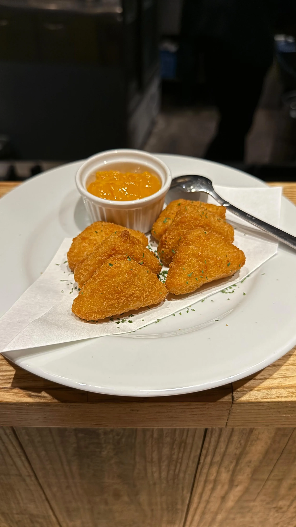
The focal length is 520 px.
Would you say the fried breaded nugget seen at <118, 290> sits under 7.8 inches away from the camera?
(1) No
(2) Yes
1
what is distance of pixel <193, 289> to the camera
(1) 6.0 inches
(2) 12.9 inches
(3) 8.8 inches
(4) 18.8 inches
2
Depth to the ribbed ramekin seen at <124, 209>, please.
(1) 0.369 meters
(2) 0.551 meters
1
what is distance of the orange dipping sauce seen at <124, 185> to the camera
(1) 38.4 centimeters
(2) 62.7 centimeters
1
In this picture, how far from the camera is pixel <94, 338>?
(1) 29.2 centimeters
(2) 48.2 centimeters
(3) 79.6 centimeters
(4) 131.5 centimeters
1
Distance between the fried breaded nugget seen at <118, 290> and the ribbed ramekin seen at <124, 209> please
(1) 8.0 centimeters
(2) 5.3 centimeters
1
